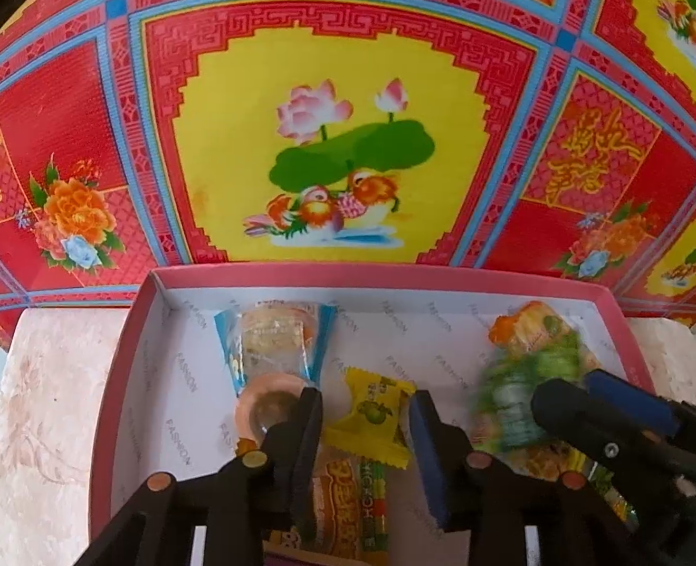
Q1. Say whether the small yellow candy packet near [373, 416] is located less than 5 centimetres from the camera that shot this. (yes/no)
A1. No.

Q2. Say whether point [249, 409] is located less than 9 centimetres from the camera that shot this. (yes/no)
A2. No.

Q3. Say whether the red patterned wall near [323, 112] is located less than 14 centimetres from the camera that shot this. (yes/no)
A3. Yes.

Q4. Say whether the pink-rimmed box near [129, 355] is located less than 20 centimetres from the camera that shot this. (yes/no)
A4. Yes.

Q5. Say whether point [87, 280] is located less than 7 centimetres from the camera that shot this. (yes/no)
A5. No.

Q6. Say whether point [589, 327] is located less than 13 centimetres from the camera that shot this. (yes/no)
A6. No.

